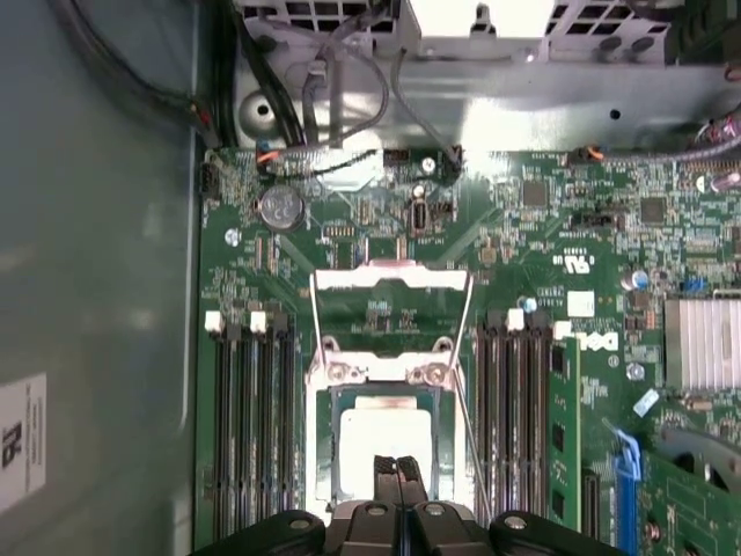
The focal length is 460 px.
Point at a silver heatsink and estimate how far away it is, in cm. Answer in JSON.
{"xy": [704, 343], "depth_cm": 20.9}
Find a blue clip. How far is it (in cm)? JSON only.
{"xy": [624, 462], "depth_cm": 21.0}
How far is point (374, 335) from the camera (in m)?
0.220
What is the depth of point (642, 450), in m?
0.205
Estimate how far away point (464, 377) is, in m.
0.218
